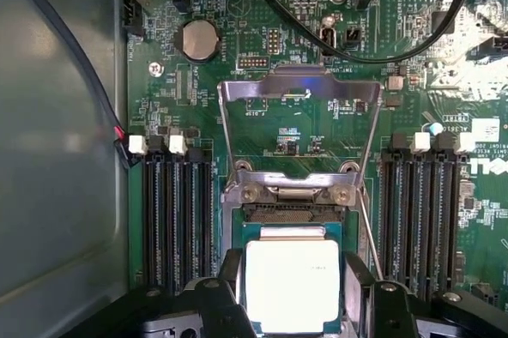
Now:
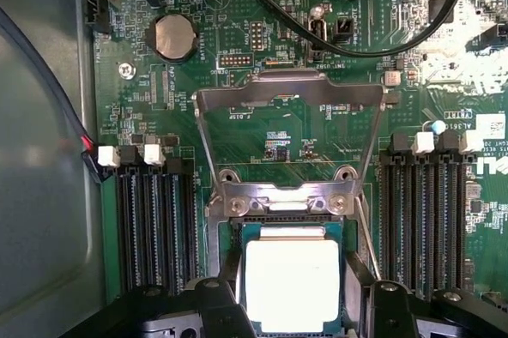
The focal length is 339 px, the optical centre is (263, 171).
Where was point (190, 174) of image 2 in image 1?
[208, 163]
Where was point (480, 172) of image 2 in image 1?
[474, 171]
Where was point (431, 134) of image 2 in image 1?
[428, 134]
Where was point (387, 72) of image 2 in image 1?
[391, 77]
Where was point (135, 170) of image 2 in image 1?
[160, 157]
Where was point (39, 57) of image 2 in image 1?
[84, 56]
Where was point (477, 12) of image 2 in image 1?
[477, 24]
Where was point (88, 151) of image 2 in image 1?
[120, 139]
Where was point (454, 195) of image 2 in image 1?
[448, 192]
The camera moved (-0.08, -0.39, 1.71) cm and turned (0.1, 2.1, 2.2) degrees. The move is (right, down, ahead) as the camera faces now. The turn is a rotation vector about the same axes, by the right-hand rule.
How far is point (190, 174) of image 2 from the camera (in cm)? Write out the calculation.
Same point in image 1: (208, 163)
Lens distortion: small
With the camera's turn undone = (208, 163) rotated by (-0.1, -2.1, -2.2) degrees = (195, 166)
Disparity in y = 166 - 174 = -8 px, too small to triangulate
Estimated depth ≈ 15.8 cm
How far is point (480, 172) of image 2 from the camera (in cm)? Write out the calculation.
Same point in image 1: (474, 171)
Lens distortion: small
With the camera's turn undone = (474, 171) rotated by (-0.1, -2.1, -2.2) degrees = (457, 164)
Disparity in x = 457 - 480 = -23 px
Pixels from centre = 457 - 263 = 194 px
Depth = (focal length × move right - pixels from centre × move ahead) / disparity = (339 × (-0.08) - 194 × 1.71) / (-23) = (-27.12 - 331.74) / (-23) = -358.86 / (-23) = 15.6 cm
